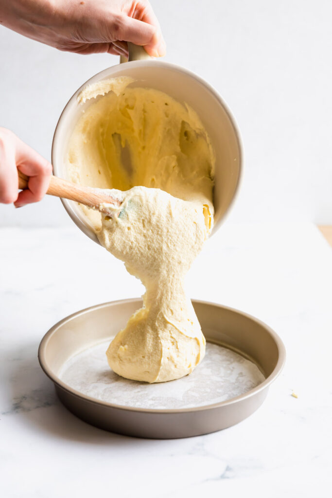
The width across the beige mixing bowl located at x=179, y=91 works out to 19.2 cm.
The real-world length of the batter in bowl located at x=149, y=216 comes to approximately 30.8 cm.
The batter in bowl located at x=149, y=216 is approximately 12.3 cm in width.
